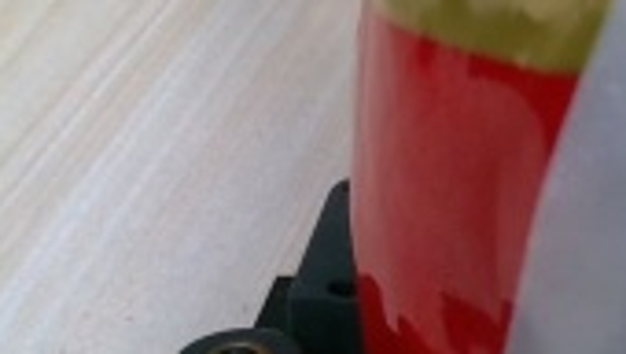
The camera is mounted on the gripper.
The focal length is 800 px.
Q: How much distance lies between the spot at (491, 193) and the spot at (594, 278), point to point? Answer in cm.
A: It's about 1.2 centimeters.
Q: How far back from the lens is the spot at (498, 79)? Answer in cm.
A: About 5.9 centimeters.
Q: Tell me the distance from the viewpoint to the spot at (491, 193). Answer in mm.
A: I'd estimate 63 millimeters.
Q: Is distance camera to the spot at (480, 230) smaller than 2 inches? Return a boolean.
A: false
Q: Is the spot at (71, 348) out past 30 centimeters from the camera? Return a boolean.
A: false
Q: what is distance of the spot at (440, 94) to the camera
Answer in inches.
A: The depth is 2.5 inches.
